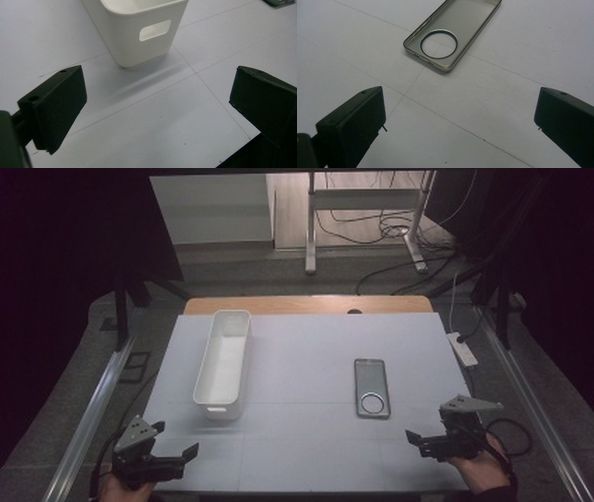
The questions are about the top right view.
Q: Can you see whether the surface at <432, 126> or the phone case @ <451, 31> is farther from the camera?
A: the phone case @ <451, 31>
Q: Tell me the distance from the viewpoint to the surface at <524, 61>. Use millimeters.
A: 202 mm
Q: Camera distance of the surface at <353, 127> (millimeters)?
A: 62 mm
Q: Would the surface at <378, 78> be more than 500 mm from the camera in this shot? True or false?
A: false
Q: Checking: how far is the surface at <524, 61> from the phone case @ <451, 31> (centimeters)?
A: 11.3 cm
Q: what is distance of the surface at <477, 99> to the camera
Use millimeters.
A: 185 mm
